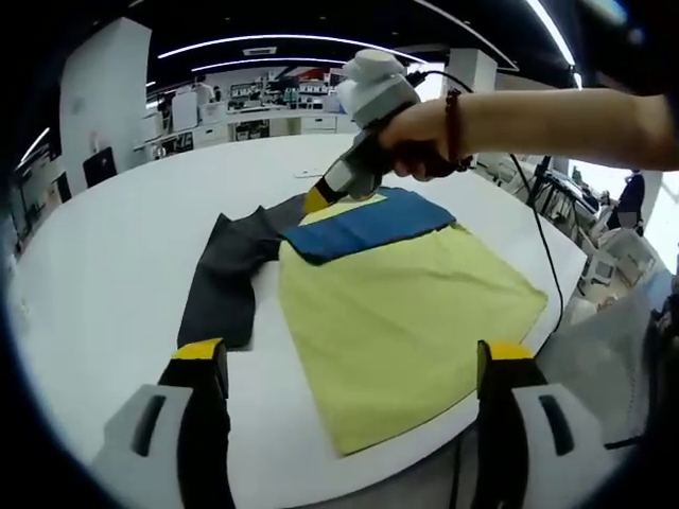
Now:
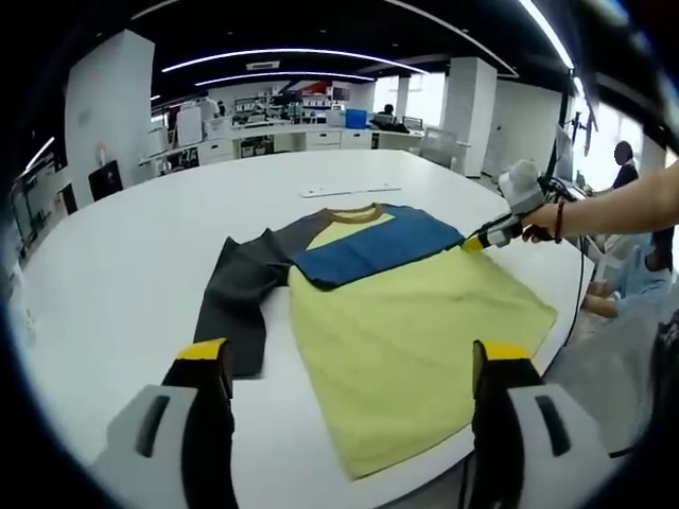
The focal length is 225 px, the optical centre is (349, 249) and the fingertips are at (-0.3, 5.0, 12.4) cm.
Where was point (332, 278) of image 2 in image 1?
[323, 252]
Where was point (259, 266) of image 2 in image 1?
[250, 241]
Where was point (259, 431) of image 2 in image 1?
[247, 404]
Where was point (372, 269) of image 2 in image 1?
[364, 245]
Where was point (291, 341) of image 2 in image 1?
[280, 314]
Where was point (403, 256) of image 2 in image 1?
[394, 233]
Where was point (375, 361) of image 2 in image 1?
[364, 335]
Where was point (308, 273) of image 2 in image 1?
[299, 247]
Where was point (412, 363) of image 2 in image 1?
[401, 338]
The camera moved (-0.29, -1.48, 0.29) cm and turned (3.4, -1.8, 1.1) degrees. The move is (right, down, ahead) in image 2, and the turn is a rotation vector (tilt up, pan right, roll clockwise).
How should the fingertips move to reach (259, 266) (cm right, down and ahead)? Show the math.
Same point in image 1: (250, 241)
Lens distortion: too large to triangulate
Estimated depth ~ 29.4 cm
Right of the camera ~ -12.5 cm
Down from the camera ~ 2.3 cm
From the fingertips = (right, down, depth) - fingertips = (-12.5, 2.3, 29.4) - (-0.3, 5.0, 12.4) = (-12.2, -2.7, 17.0) cm
Between the fingers? no
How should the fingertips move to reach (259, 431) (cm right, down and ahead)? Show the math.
Same point in image 1: (247, 404)
Lens distortion: too large to triangulate
Estimated depth ~ 13.4 cm
Right of the camera ~ -7.7 cm
Down from the camera ~ 15.6 cm
From the fingertips = (right, down, depth) - fingertips = (-7.7, 15.6, 13.4) - (-0.3, 5.0, 12.4) = (-7.4, 10.6, 1.0) cm
Between the fingers? no
